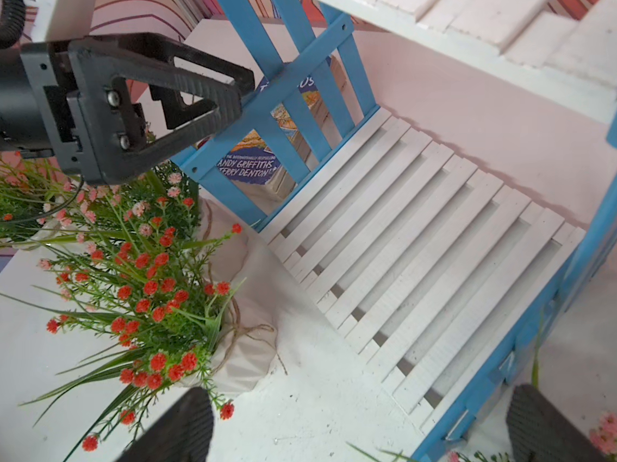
Straight-line range from the fingertips to the rack at <441, 269>: 27.1cm.
